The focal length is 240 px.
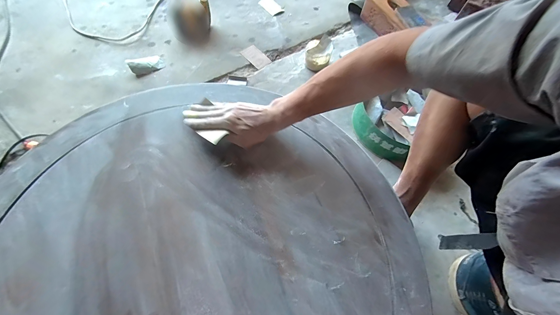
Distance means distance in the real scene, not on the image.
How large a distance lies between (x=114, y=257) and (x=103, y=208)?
0.285 ft

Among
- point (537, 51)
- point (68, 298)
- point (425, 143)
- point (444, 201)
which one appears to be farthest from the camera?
point (444, 201)

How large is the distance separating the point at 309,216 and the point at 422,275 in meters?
0.21

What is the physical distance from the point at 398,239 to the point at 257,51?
804 millimetres

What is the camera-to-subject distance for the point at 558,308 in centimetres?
18.6

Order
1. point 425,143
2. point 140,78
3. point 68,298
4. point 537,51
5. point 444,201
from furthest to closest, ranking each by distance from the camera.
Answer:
point 140,78, point 444,201, point 425,143, point 68,298, point 537,51

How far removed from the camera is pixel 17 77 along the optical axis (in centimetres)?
79.9

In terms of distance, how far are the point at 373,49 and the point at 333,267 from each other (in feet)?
1.11

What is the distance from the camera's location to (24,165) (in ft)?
1.42

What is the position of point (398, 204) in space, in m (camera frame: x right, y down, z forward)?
(0.223, 0.089, 0.452)

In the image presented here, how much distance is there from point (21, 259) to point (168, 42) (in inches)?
31.98

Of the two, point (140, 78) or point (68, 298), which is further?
point (140, 78)

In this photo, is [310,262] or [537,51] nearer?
[537,51]

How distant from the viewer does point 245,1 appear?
1.04 metres

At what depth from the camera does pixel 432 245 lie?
2.130 ft

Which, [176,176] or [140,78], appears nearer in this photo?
[176,176]

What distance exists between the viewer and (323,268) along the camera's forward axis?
398 mm

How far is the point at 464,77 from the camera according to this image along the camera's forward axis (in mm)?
237

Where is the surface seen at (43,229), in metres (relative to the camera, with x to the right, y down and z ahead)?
(-0.382, 0.116, 0.389)

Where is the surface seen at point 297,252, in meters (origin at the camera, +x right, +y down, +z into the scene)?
(0.029, 0.160, 0.407)

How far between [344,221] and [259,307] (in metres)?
0.20

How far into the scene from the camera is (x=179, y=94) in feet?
1.73

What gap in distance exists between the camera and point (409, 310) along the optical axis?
0.38 m
